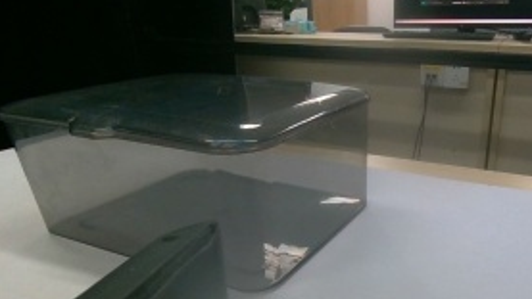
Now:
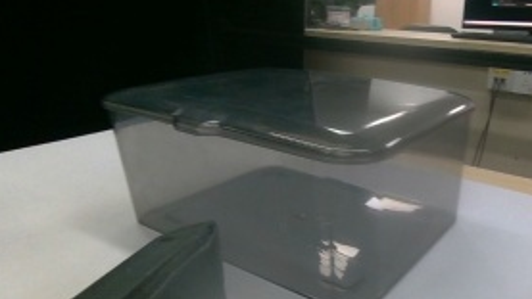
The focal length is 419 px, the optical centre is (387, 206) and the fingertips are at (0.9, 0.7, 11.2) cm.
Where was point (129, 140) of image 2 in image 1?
[30, 151]
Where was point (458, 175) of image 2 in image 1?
[363, 163]
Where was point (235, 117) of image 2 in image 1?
[130, 120]
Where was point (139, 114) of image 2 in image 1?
[35, 123]
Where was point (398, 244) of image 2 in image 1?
[306, 228]
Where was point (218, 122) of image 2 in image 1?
[112, 125]
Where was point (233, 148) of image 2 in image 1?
[131, 149]
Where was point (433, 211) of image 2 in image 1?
[341, 197]
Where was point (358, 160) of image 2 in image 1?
[244, 149]
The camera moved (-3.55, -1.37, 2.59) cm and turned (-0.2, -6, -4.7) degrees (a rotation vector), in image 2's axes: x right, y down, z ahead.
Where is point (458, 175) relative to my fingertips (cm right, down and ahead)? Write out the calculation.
In image 1: (363, 163)
Lens distortion: small
With the camera's turn undone = (363, 163) rotated by (0.2, 6, 4.7) degrees = (411, 162)
Parallax in x = 411 - 458 = -47 px
Pixels from centre = 411 - 387 = 24 px
Depth = (focal length * move right - pixels from centre * move ahead) / parallax = (419 * (-3.55) - 24 * 2.59) / (-47) = (-1487.45 - 62.16) / (-47) = -1549.61 / (-47) = 33.0 cm
Right of the camera = (x - centre x) * depth / focal length = (458 - 387) * 33.0 / 419 = 5.6 cm
Down from the camera = (y - centre y) * depth / focal length = (175 - 206) * 33.0 / 419 = -2.4 cm
Offset = (right, down, depth) - fingertips = (5.6, -2.4, 33.0) - (0.9, 0.7, 11.2) = (4.7, -3.1, 21.8) cm
Between the fingers? no
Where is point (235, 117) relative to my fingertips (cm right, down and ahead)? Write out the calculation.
In image 1: (130, 120)
Lens distortion: small
With the camera's turn undone = (130, 120) rotated by (0.2, 6, 4.7) degrees = (194, 105)
Parallax in x = 194 - 235 = -41 px
Pixels from centre = 194 - 387 = -193 px
Depth = (focal length * move right - pixels from centre * move ahead) / parallax = (419 * (-3.55) - (-193) * 2.59) / (-41) = (-1487.45 - (-499.87)) / (-41) = -987.58 / (-41) = 24.1 cm
Right of the camera = (x - centre x) * depth / focal length = (235 - 387) * 24.1 / 419 = -8.7 cm
Down from the camera = (y - centre y) * depth / focal length = (117 - 206) * 24.1 / 419 = -5.1 cm
Offset = (right, down, depth) - fingertips = (-8.7, -5.1, 24.1) - (0.9, 0.7, 11.2) = (-9.6, -5.8, 12.9) cm
Between the fingers? no
